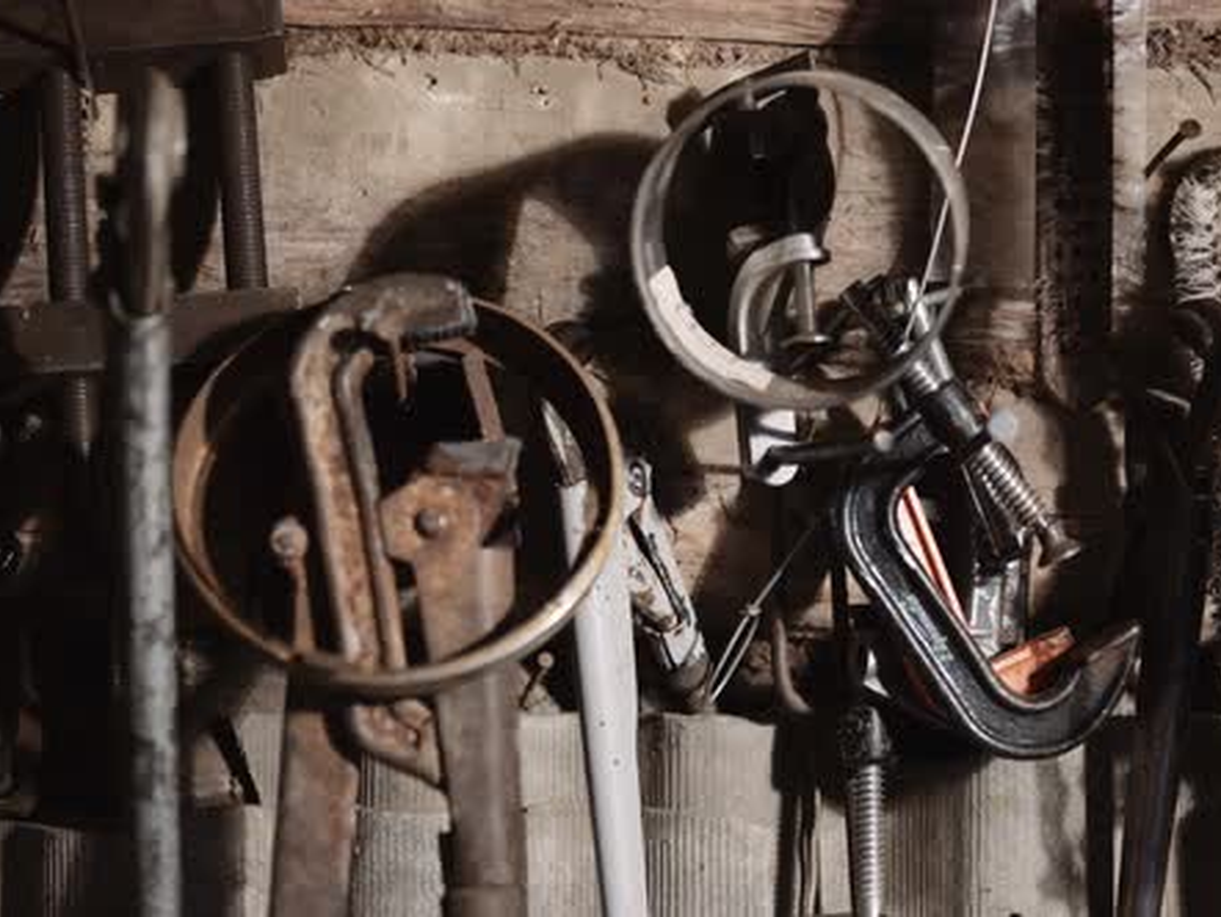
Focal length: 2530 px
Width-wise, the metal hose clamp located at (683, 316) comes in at 152 mm.
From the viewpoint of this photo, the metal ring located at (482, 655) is 1029 mm away.
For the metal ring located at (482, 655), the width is 191 mm.
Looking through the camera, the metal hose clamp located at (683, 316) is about 1118 mm away.
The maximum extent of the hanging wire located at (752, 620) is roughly 99 mm.
